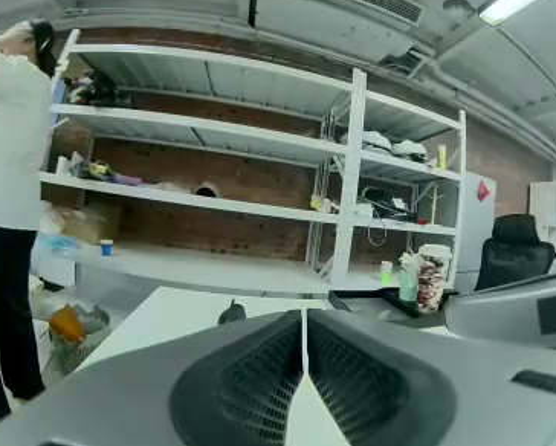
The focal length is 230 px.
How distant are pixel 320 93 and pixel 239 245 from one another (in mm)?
1310

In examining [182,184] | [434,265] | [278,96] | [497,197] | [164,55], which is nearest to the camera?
[434,265]

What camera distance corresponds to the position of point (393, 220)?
4.455 feet

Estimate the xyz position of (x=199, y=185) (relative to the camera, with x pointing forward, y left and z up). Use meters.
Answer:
(1.795, 0.632, 0.291)

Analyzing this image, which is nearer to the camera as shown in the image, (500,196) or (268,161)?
(268,161)

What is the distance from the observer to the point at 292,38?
5.471 feet

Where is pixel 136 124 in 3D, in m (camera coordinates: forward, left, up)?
(1.234, 0.878, 0.580)

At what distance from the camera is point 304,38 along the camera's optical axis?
1.648 metres

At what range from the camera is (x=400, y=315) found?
58.4 cm

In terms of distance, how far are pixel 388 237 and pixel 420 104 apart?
1511mm

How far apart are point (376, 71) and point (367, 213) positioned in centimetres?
148.7

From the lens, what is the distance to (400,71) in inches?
70.72

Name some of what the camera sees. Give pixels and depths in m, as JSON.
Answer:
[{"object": "umbrella", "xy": [231, 312], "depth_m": 0.453}]

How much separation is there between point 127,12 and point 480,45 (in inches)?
133.45

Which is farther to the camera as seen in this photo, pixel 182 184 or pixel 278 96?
pixel 182 184

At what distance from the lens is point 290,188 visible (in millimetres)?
1913

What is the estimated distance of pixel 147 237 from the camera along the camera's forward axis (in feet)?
5.731

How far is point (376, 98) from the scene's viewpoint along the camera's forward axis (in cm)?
127.5
